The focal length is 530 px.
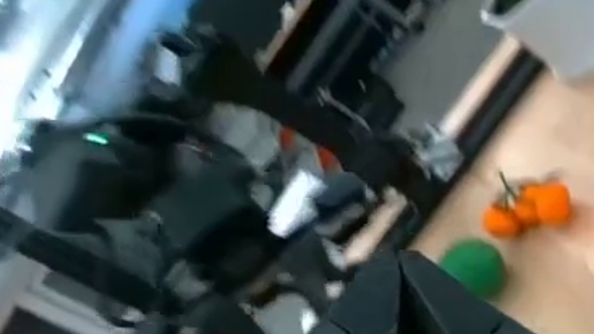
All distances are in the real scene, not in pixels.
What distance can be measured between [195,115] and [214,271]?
0.451 ft

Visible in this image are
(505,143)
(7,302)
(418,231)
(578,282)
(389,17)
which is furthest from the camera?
(7,302)

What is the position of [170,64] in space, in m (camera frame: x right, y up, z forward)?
(-0.133, 0.109, 0.575)

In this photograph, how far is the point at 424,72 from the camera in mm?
3760

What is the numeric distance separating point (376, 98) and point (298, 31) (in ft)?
3.292

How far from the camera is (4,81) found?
14.377ft

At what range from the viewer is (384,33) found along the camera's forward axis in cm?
441.8

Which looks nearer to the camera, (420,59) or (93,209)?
(93,209)

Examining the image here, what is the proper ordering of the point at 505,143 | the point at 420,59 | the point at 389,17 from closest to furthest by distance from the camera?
the point at 505,143 < the point at 420,59 < the point at 389,17

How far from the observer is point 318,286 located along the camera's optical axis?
0.329 m

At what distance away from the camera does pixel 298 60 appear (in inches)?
174.07

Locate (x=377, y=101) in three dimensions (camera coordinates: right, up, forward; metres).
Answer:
(0.591, 0.473, 3.767)

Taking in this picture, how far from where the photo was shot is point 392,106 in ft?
12.287

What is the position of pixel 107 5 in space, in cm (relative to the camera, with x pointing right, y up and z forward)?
(-158.4, 135.7, 459.8)

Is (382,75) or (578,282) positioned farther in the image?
(382,75)

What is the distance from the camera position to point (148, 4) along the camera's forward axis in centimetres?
462.2

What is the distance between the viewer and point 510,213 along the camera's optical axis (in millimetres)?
563

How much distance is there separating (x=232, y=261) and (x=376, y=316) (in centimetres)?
27.4

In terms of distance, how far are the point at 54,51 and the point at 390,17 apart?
2.831 m

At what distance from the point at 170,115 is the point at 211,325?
0.519ft

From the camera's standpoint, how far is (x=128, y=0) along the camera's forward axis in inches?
181.32

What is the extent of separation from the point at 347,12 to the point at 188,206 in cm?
424.8

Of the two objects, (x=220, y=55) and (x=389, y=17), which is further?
(x=389, y=17)
